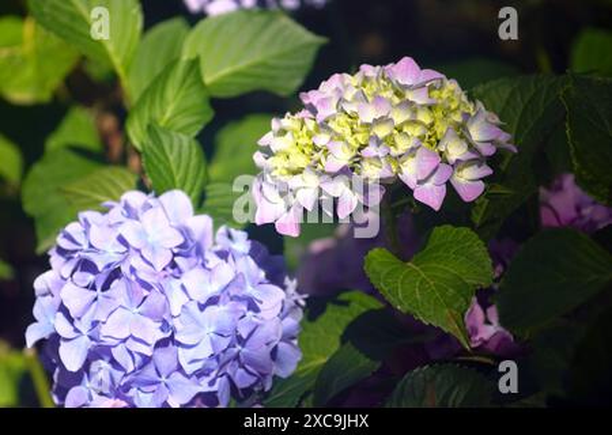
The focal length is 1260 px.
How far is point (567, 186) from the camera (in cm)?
79.3
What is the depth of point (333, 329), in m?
0.780
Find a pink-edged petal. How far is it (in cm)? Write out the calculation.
Pixel: (467, 188)
Endpoints: (450, 182), (482, 193)
Span in pixels = √((482 - 450)² + (193 - 182)²) = 34 px
Real span ≈ 1.8 cm
Depth = focal length × real span / span in pixels = 1260 × 1.8 / 34 = 66.7 cm
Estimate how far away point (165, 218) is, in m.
0.721
